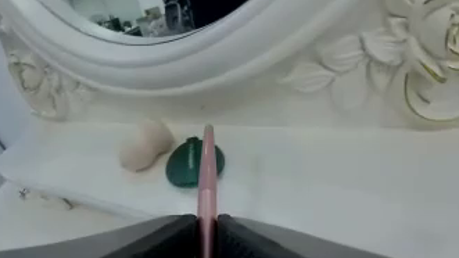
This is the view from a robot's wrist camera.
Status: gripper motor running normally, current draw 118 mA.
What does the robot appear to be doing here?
Handling a slim item at a vanity

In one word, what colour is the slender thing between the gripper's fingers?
Pink

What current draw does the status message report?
118 mA

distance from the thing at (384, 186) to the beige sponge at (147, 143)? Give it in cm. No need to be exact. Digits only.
20

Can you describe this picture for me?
A gripper with dark fingertips holds a thin pink stick-like item over a white surface with a beige item and a dark green item on it, below an ornate white frame with carved flowers around a mirror.

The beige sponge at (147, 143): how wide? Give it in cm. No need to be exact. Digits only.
3

